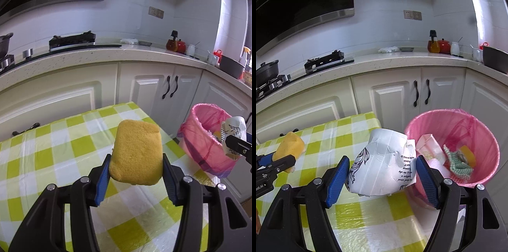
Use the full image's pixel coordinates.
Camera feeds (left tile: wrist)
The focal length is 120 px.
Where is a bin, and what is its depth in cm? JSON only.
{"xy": [201, 139], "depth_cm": 28.1}
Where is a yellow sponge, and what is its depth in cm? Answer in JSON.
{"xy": [137, 152], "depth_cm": 11.0}
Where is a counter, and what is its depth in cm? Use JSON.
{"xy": [117, 56], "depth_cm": 31.0}
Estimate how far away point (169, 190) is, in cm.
8.3
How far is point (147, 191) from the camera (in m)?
0.213
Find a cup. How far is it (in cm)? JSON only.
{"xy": [234, 130], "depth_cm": 14.1}
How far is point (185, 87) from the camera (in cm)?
66.5
